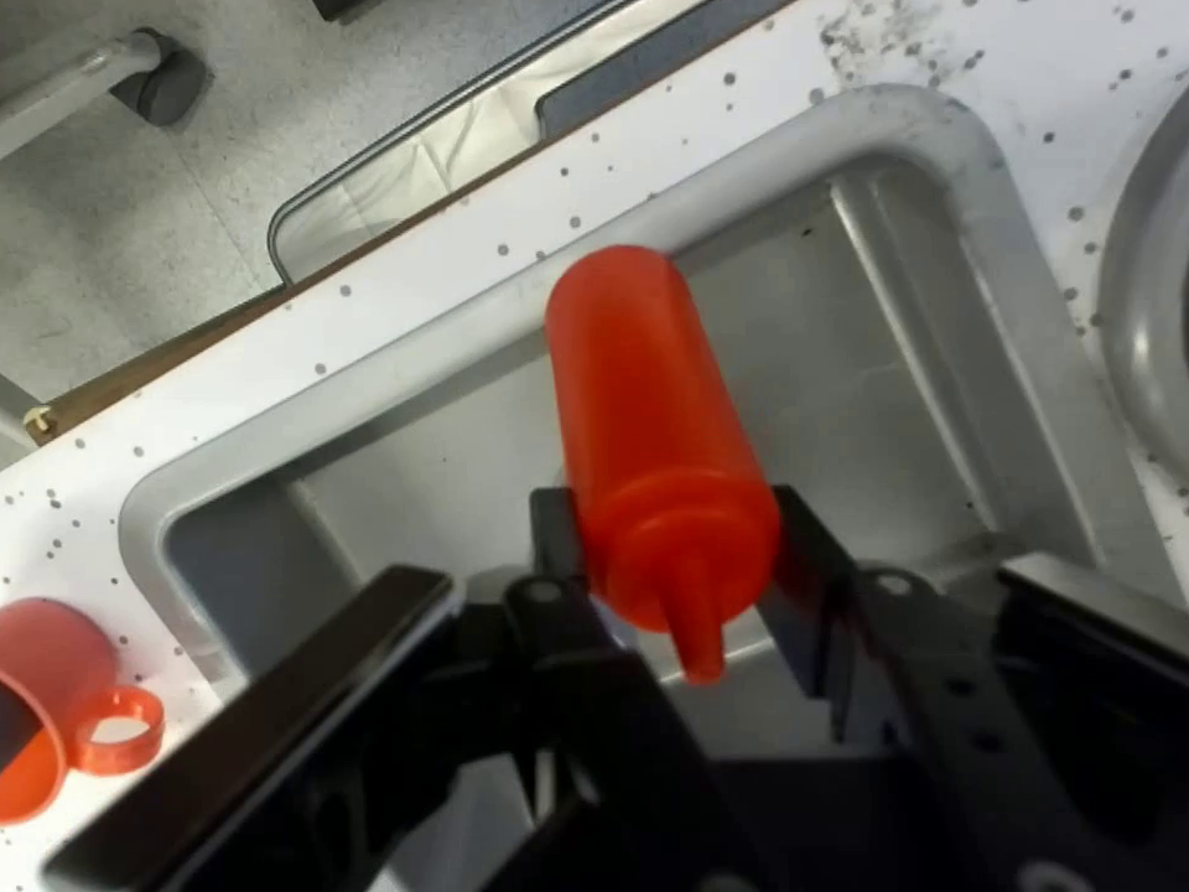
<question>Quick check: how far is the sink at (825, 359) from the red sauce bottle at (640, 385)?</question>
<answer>~14.3 cm</answer>
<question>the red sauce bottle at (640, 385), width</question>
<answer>~3.2 cm</answer>
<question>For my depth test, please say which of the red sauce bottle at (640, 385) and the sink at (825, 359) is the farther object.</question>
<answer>the sink</answer>
